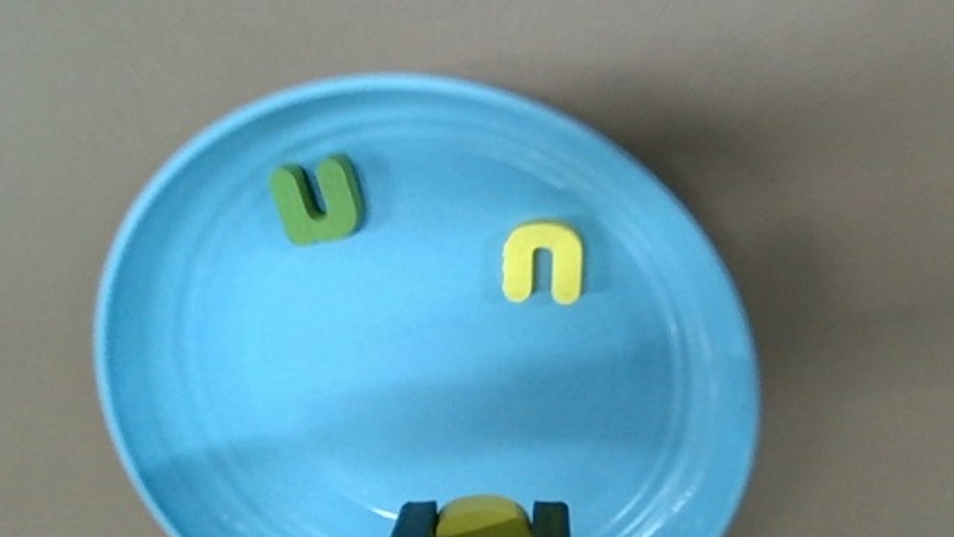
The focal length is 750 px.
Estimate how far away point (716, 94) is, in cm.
20.8
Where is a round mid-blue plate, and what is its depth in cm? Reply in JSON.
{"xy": [297, 390], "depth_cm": 24.5}
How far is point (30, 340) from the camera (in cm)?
25.6
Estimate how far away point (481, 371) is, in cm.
23.7
